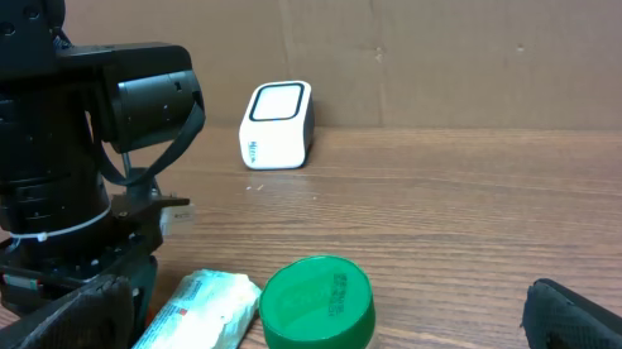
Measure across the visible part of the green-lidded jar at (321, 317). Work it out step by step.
Physical size ~ 6.0 cm
Opposite edges: (263, 324), (374, 312)
Size in the image = sqrt((374 - 263)**2 + (324 - 312)**2) = 112 px
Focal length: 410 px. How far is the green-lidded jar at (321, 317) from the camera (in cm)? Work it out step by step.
Distance = focal length * physical size / size in the image = 410 * 6.0 / 112 = 22.0 cm
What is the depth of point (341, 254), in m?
0.388
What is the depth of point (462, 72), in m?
0.576
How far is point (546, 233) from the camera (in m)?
0.379
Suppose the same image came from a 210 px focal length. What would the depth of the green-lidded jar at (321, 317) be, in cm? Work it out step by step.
Distance = focal length * physical size / size in the image = 210 * 6.0 / 112 = 11.2 cm
